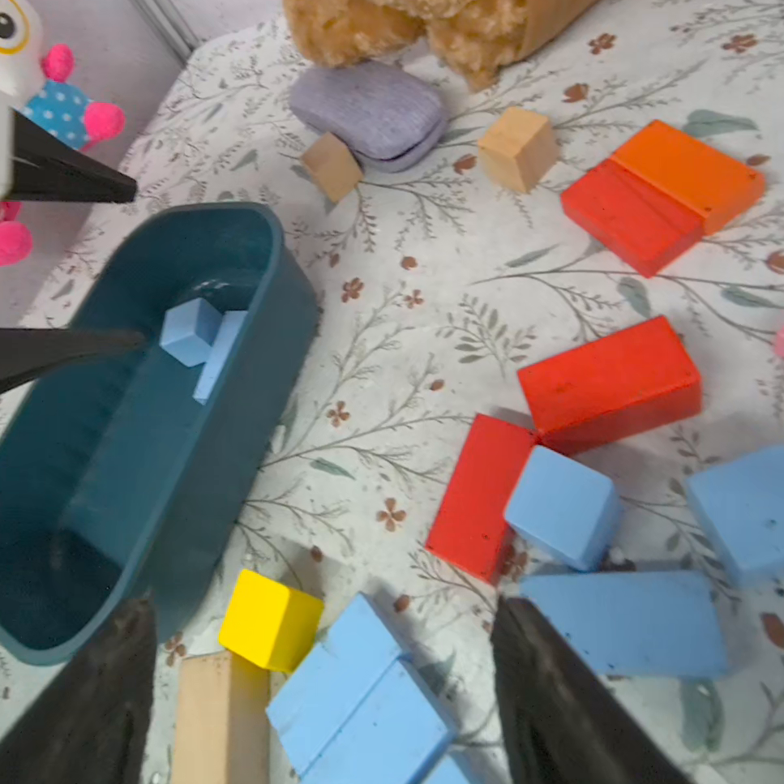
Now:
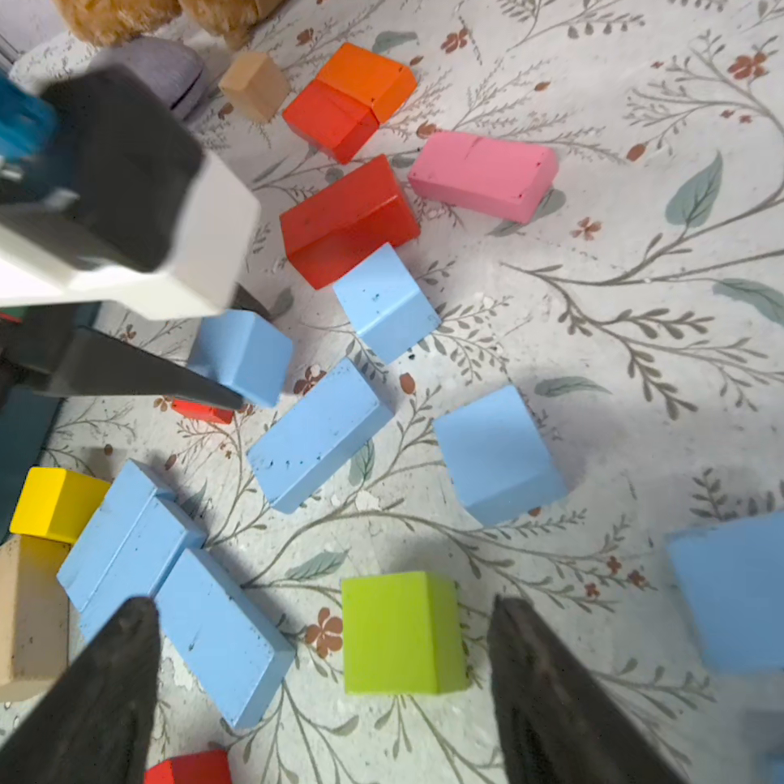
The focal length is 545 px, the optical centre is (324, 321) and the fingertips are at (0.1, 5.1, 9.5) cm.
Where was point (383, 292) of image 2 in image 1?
out of view
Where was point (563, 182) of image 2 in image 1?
out of view
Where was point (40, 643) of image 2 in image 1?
out of view
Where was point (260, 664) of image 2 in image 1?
out of view
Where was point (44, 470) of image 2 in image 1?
[259, 578]
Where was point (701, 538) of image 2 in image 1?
out of view
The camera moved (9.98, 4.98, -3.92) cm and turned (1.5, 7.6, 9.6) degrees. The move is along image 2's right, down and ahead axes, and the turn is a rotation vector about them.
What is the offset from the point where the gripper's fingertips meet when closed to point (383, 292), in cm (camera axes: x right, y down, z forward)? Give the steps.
Match in image 1: out of view, so can't triangulate
Depth ≈ 22.0 cm
Right of the camera = (x - centre x) × depth / focal length = (383 - 324) × 22.0 / 545 = 2.4 cm
Down from the camera = (y - centre y) × depth / focal length = (292 - 321) × 22.0 / 545 = -1.2 cm
From the fingertips = (right, down, depth) - fingertips = (2.4, -1.2, 22.0) - (0.1, 5.1, 9.5) = (2.3, -6.3, 12.5) cm
Would closing now pinch that exact spot? no
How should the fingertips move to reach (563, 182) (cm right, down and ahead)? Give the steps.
Match in image 1: out of view, so can't triangulate
Depth ≈ 23.5 cm
Right of the camera ≈ 10.3 cm
Down from the camera ≈ -5.6 cm
From the fingertips = (right, down, depth) - fingertips = (10.3, -5.6, 23.5) - (0.1, 5.1, 9.5) = (10.2, -10.7, 14.0) cm
Would closing now pinch that exact spot? no
